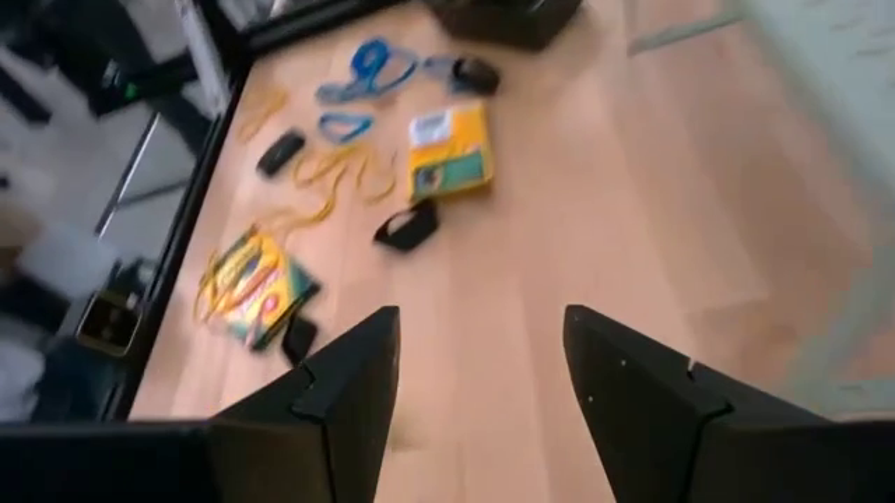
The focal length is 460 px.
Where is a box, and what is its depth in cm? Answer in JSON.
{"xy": [450, 151], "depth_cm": 39.1}
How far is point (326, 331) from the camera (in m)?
0.343
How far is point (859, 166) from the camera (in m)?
0.275
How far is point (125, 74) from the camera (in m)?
0.692
